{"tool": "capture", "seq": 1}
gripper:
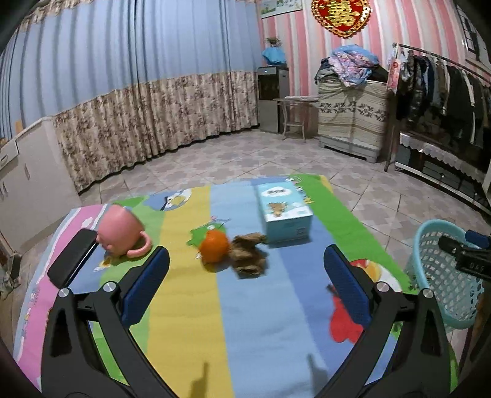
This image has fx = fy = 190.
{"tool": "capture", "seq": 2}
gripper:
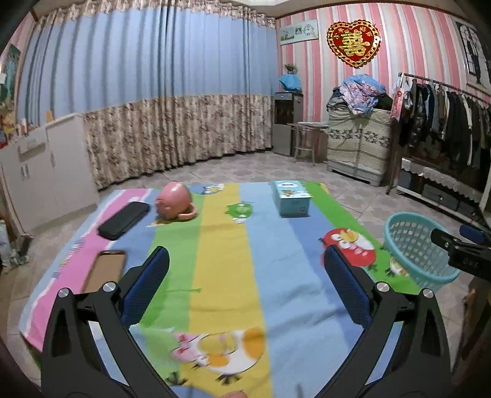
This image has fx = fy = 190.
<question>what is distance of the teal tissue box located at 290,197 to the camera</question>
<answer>The distance between the lens and the teal tissue box located at 290,197 is 42.6 cm.</answer>
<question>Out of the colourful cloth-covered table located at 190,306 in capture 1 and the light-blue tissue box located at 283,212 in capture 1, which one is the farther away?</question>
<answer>Of the two, the colourful cloth-covered table located at 190,306 in capture 1 and the light-blue tissue box located at 283,212 in capture 1, the farther is the light-blue tissue box.</answer>
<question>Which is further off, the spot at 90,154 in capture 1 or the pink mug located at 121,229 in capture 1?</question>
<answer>Comparing the pink mug located at 121,229 in capture 1 and the spot at 90,154 in capture 1, the more distant object is the spot at 90,154 in capture 1.</answer>
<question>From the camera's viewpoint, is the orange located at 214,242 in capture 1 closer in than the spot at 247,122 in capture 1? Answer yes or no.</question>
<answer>Yes</answer>
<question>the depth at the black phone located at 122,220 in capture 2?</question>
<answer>The depth of the black phone located at 122,220 in capture 2 is 38.9 cm.</answer>
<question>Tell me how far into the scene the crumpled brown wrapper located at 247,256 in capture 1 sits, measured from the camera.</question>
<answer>By my estimate, the crumpled brown wrapper located at 247,256 in capture 1 is 24.7 cm from the camera.</answer>
